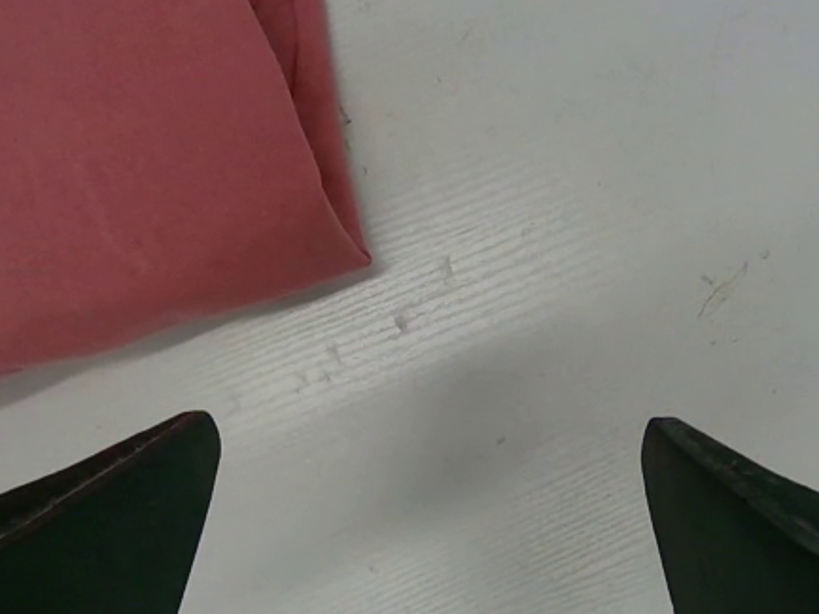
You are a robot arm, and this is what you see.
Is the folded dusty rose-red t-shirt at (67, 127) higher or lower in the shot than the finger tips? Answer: The folded dusty rose-red t-shirt at (67, 127) is higher in the shot.
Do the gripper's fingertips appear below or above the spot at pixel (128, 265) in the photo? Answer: In the photo, the gripper's fingertips are below the spot at pixel (128, 265).
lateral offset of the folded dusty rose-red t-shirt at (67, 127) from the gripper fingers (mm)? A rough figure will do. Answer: Should be 125 millimeters to the left.
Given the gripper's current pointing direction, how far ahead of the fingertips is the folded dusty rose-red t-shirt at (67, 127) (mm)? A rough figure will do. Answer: 129 millimeters in the pointing direction.
